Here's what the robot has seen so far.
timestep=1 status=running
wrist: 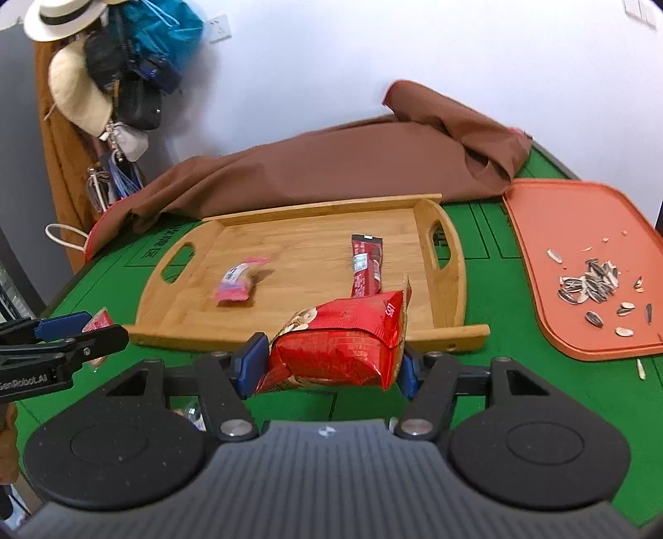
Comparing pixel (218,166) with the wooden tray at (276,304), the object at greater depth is pixel (218,166).
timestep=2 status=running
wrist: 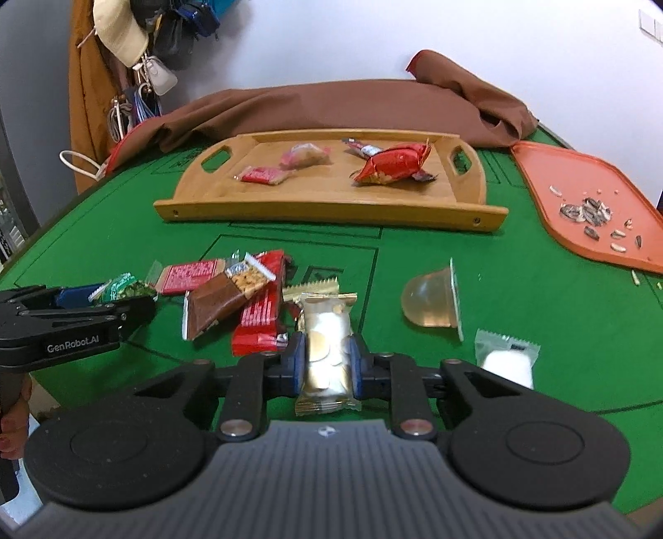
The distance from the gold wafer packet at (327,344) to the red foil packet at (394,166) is 236 millimeters.
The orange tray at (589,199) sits 287 millimeters from the camera.
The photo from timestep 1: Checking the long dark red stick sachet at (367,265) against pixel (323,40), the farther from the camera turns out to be pixel (323,40).
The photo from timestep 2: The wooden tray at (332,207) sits 284 millimeters from the camera.
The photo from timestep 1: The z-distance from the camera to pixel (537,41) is 571 millimeters.
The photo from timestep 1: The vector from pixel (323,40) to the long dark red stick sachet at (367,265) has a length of 804 millimeters.
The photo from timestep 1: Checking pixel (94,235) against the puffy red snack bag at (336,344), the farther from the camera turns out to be pixel (94,235).
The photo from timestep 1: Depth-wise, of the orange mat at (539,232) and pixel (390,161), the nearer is the orange mat at (539,232).
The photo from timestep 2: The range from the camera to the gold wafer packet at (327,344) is 134 millimeters.
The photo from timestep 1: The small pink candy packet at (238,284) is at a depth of 315 millimeters.
